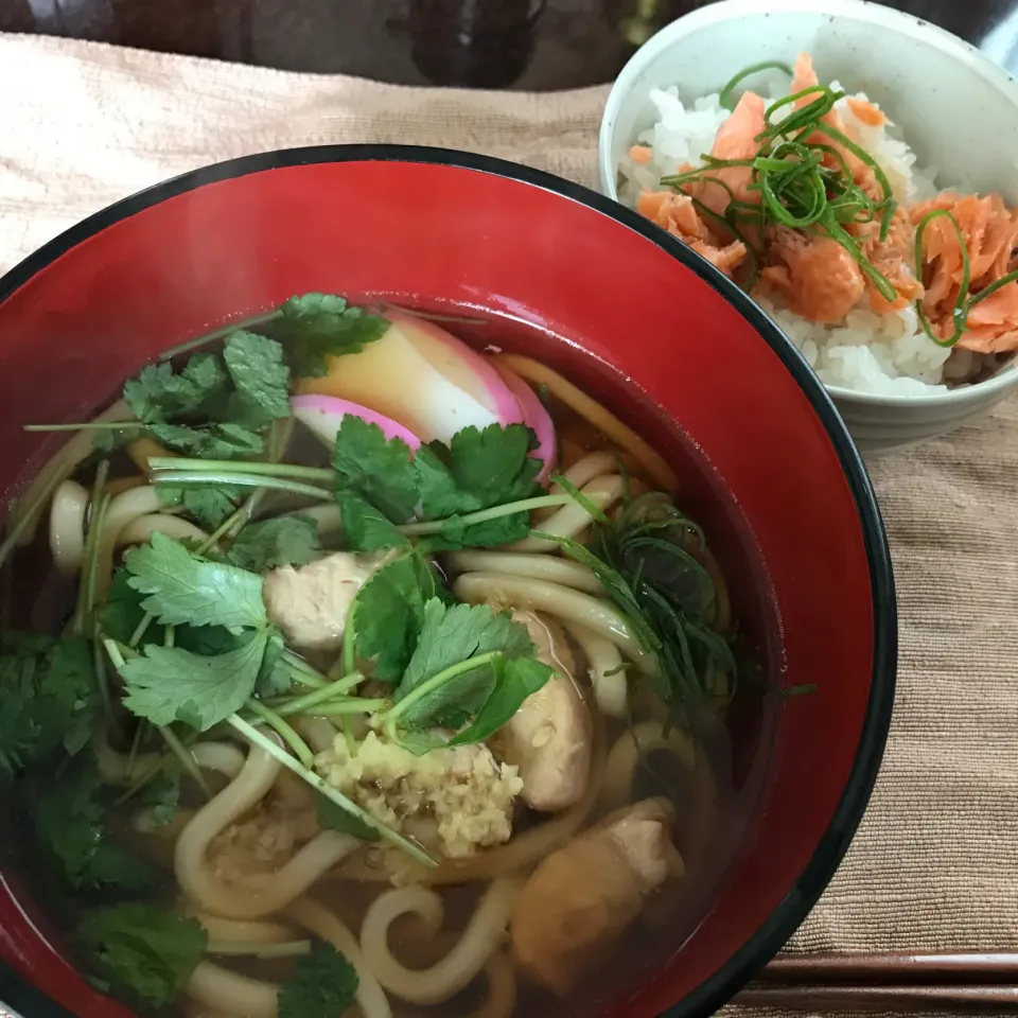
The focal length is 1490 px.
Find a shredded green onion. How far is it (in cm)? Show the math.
Pixel: (801, 181)
Edge pixels: (701, 156), (890, 224)
Size in the image = √((890 - 701)² + (224 - 156)²) = 201 px
True size ≈ 4.9 cm
Distance from the camera = focal length · true size / size in the image = 1490 · 4.9 / 201 = 36.3 cm
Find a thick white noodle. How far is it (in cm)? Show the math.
Pixel: (555, 607)
Edge pixels: (463, 575), (656, 660)
Size in the image = √((656 - 463)² + (660 - 575)²) = 211 px
True size ≈ 4.5 cm
Distance from the camera = focal length · true size / size in the image = 1490 · 4.5 / 211 = 31.8 cm
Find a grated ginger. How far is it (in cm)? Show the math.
Pixel: (428, 789)
Edge pixels: (316, 761), (511, 812)
Size in the image = √((511 - 316)² + (812 - 761)²) = 202 px
True size ≈ 3.9 cm
Distance from the camera = focal length · true size / size in the image = 1490 · 3.9 / 202 = 28.8 cm
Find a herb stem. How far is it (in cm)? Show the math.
Pixel: (329, 790)
Edge pixels: (227, 718), (433, 866)
Size in the image = √((433 - 227)² + (866 - 718)²) = 254 px
True size ≈ 4.9 cm
Distance from the camera = focal length · true size / size in the image = 1490 · 4.9 / 254 = 28.7 cm
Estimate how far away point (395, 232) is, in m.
0.340
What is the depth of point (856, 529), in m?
0.280
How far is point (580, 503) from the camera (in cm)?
32.9
